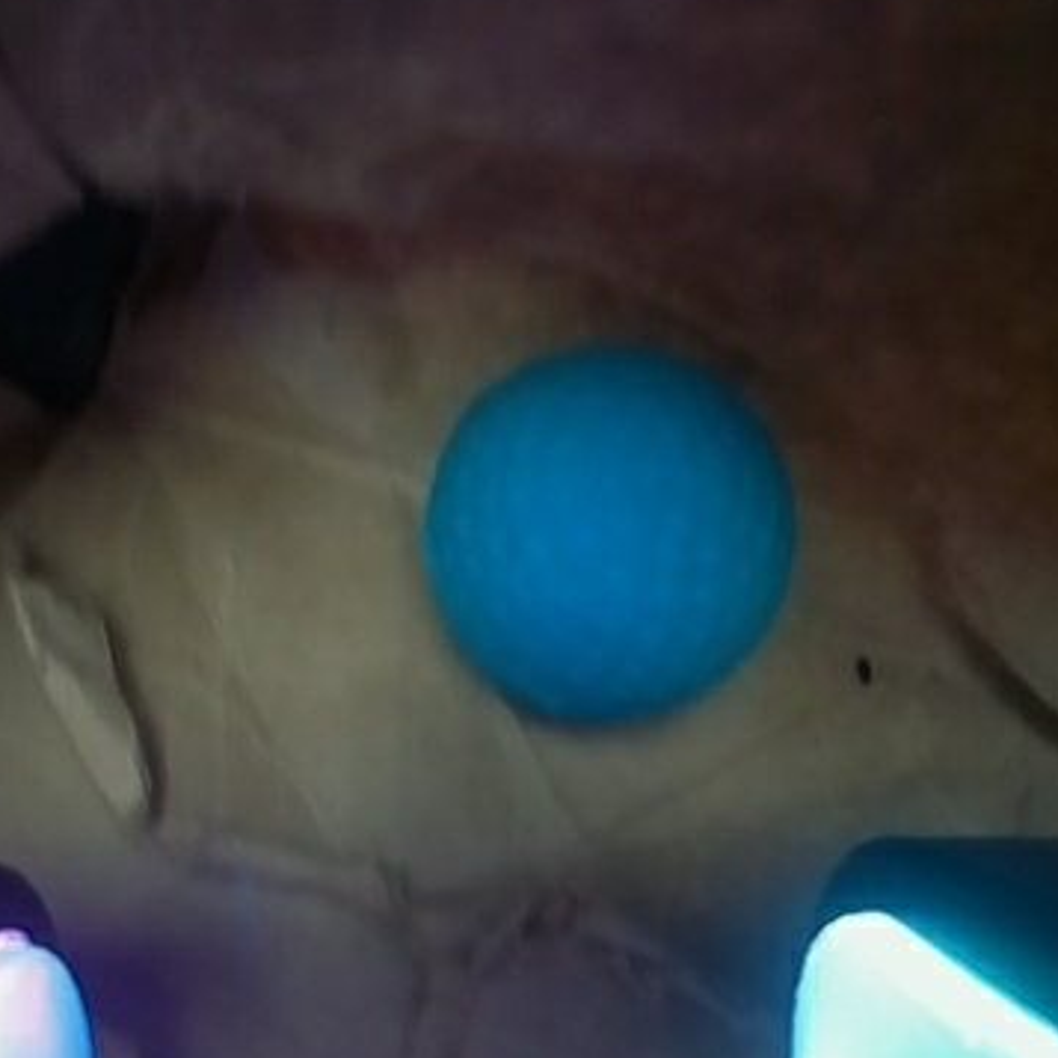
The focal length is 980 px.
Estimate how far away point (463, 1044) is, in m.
0.105
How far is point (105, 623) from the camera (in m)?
0.113
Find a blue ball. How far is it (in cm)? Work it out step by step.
Location: (614, 505)
Edge pixels: (527, 369), (692, 698)
Size in pixels = √((692 − 527)² + (698 − 369)²) = 368 px
Real size ≈ 3.9 cm
Depth = focal length × real size ÷ size in pixels = 980 × 3.9 ÷ 368 = 10.4 cm
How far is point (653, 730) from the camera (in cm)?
12.1
